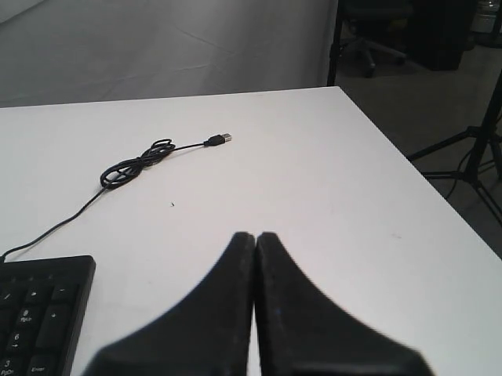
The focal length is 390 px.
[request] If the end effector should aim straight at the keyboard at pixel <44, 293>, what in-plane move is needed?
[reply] Move 15.5 centimetres to the left and 11.4 centimetres down.
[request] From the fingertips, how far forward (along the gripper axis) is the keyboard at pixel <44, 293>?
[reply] Estimated 14.4 centimetres.
